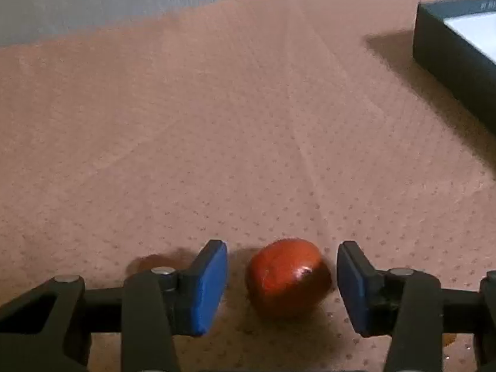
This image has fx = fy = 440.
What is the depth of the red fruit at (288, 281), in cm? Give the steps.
Real span ~ 3.0 cm
Edge pixels: (284, 238), (292, 319)
Span in pixels = sqrt((292 - 284)**2 + (319 - 238)**2) = 81 px
Distance = focal length * real span / span in pixels = 440 * 3.0 / 81 = 16.3 cm
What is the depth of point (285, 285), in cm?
14.7
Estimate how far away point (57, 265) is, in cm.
17.7
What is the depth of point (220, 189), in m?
0.212
